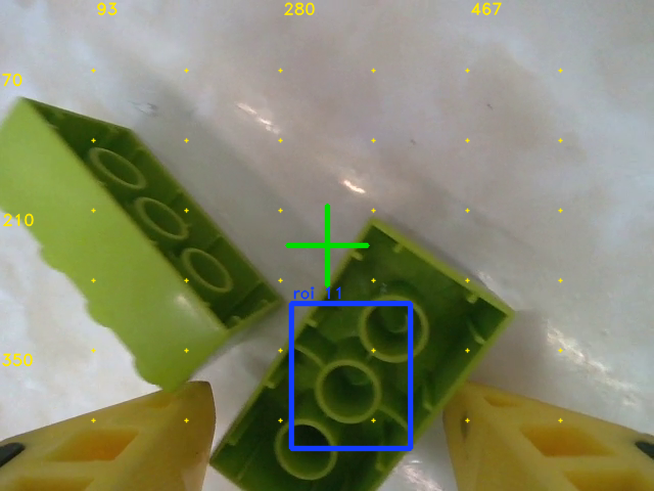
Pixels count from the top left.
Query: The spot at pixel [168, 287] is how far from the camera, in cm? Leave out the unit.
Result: 7.8
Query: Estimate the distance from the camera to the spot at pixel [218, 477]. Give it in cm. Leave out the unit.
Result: 11.3
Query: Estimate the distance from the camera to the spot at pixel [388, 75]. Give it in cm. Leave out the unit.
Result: 9.5
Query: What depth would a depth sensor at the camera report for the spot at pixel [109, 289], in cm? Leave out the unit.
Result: 8.2
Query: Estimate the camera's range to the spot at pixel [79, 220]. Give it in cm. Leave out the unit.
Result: 8.1
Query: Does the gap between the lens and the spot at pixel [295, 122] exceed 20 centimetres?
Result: No.
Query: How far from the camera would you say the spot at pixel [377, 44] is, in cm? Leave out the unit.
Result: 9.5
